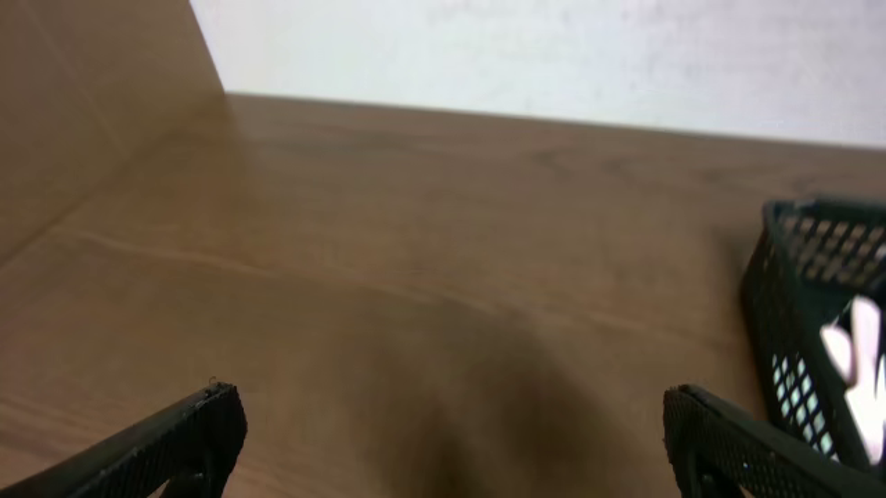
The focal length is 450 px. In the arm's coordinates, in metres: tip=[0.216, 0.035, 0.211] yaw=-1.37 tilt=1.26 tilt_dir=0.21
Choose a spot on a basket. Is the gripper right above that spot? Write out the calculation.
Basket: at (817, 264)
Spot straight below the gripper: below the picture
Offset right in the picture ≈ 0.311 m
Offset up in the picture ≈ 0.218 m
Picture right, in the arm's axes = (cos(yaw), sin(yaw)) = (cos(-1.37), sin(-1.37)) = (0.199, -0.980)
Picture up, in the arm's axes = (-sin(yaw), cos(yaw)) = (0.980, 0.199)
Move = offset right × picture right + offset up × picture up = 0.311 × (0.199, -0.980) + 0.218 × (0.980, 0.199) = (0.276, -0.261) m
New position = tip + move = (0.216, 0.035) + (0.276, -0.261) = (0.492, -0.226) m
Distance to move = √(0.276² + (-0.261)²) = 0.380 m
Lined up (within 0.02 m)? 0.380 ≥ 0.02, so no
